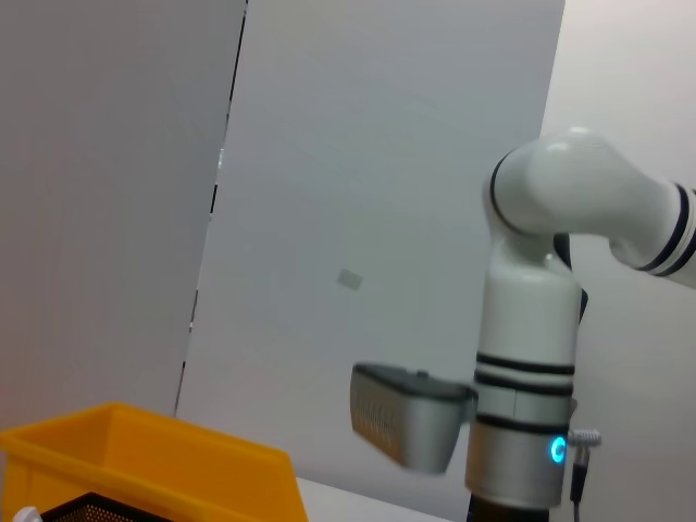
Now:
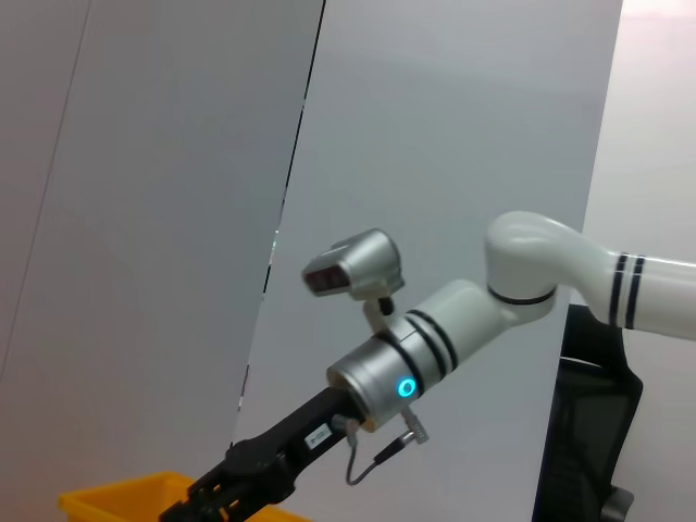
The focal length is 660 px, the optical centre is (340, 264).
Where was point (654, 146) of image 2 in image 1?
[606, 57]
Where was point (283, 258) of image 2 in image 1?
[229, 178]
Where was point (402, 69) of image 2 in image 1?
out of view
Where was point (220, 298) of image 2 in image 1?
[163, 221]
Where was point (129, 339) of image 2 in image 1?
[65, 267]
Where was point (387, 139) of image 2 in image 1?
[337, 48]
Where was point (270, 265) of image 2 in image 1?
[216, 186]
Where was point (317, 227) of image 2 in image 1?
[264, 145]
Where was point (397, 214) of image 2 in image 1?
[349, 130]
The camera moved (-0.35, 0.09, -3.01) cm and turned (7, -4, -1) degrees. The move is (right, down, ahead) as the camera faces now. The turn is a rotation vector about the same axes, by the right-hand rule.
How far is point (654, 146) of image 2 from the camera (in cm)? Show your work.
Match in image 1: (606, 57)
Lens distortion: small
Corrected for the turn = (606, 57) rotated by (-7, 4, 1) degrees = (655, 143)
Shift in y = 143 - 146 = -3 px, too small to triangulate
Depth by eye: about 268.2 cm
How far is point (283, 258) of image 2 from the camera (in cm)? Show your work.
Match in image 1: (229, 178)
Lens distortion: small
Corrected for the turn = (229, 178) rotated by (-7, 4, 1) degrees = (277, 258)
Shift in x = 277 - 283 = -6 px, too small to triangulate
Depth by eye: about 93.7 cm
